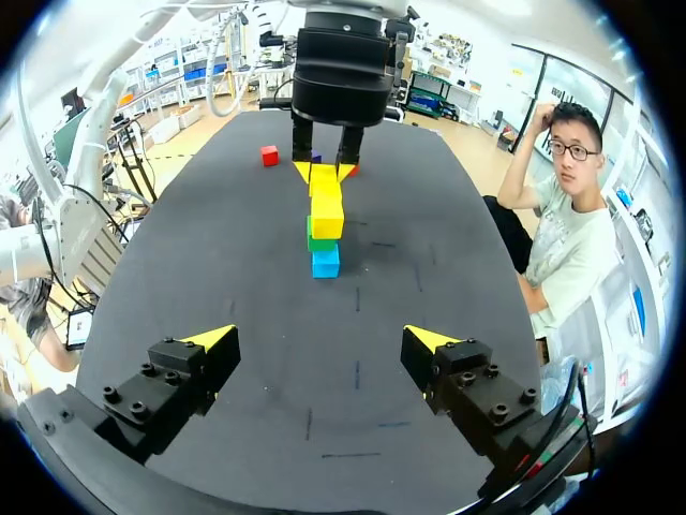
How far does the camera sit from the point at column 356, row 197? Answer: 37.2 cm.
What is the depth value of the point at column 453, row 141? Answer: 231.1 cm.
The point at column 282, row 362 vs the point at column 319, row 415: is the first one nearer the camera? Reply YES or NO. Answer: NO.
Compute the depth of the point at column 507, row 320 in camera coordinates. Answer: 24.2 cm.
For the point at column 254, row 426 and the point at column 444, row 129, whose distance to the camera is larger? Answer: The point at column 444, row 129.
